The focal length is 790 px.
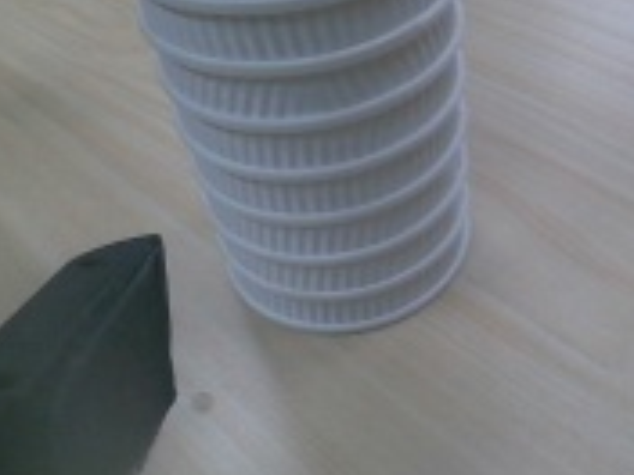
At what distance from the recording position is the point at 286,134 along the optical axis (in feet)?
0.594

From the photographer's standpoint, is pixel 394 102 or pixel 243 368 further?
pixel 243 368

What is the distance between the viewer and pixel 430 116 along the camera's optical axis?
0.625 ft

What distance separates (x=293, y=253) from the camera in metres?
0.208

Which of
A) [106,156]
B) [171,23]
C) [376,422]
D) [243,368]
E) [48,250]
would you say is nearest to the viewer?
[171,23]

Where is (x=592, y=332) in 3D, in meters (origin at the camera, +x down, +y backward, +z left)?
(0.027, -0.214, -0.077)

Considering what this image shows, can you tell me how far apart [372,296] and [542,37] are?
16.0 cm

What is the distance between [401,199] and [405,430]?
0.196 ft

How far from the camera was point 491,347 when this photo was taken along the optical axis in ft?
0.712

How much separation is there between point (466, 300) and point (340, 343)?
0.129ft

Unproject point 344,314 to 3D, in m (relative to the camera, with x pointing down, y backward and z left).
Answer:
(0.022, -0.223, -0.008)

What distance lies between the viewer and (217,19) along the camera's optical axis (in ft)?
0.535

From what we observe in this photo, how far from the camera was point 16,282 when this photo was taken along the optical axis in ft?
0.876

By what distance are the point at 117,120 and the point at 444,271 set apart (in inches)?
6.36

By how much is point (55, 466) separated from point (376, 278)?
0.153 m

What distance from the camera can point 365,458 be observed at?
7.85 inches

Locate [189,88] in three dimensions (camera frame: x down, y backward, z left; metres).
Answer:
(-0.035, -0.185, 0.029)

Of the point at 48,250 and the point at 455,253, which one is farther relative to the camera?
the point at 48,250

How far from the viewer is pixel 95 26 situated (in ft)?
1.259

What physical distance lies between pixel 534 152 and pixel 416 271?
0.080 m

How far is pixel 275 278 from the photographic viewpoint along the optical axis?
0.220 meters

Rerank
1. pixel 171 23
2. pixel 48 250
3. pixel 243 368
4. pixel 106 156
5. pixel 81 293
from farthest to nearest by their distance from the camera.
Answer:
pixel 106 156
pixel 48 250
pixel 243 368
pixel 171 23
pixel 81 293
